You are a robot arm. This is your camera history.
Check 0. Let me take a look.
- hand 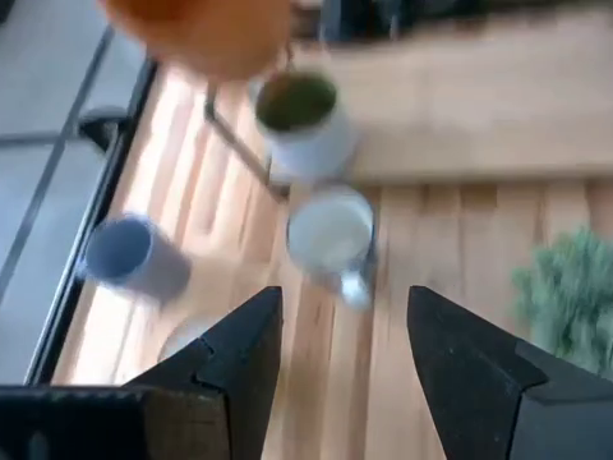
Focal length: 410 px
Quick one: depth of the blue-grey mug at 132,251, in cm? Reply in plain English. About 50.5 centimeters.
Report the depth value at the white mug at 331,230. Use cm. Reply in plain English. Depth: 42.0 centimeters.
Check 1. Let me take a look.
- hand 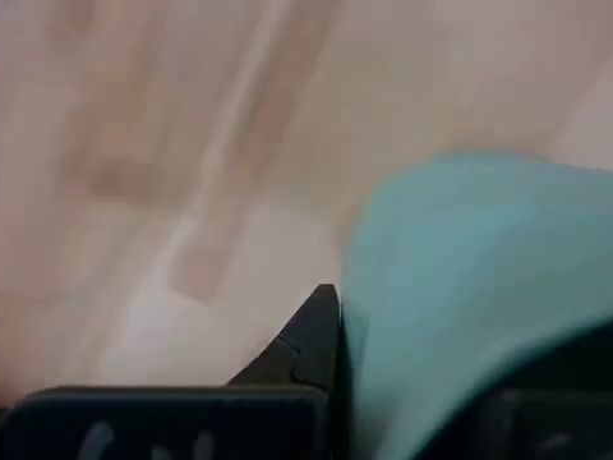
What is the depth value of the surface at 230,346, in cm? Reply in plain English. That's 16.3 centimeters.
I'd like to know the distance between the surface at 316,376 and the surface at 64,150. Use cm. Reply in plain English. Somewhere around 11.1 centimeters.
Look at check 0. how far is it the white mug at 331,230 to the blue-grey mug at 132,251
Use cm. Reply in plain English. I get 25.3 centimeters.
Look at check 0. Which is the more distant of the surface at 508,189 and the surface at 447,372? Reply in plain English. Looks like the surface at 508,189.
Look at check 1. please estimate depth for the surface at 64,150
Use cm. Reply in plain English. Maybe 12.8 centimeters.
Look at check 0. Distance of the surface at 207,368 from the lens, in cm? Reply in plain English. About 6.4 centimeters from the camera.
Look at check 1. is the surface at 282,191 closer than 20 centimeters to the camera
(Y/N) Y
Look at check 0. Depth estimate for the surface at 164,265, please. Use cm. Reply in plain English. 47.1 centimeters, roughly.
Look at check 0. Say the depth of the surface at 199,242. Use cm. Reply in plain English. 56.0 centimeters, roughly.
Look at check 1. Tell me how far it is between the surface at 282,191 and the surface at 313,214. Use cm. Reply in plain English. approx 1.3 centimeters
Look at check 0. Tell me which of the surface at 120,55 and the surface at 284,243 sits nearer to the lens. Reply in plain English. Looks like the surface at 284,243.
